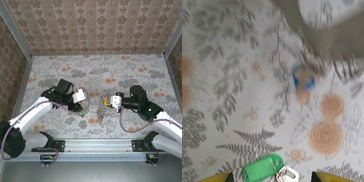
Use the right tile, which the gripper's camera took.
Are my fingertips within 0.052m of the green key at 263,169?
Nope
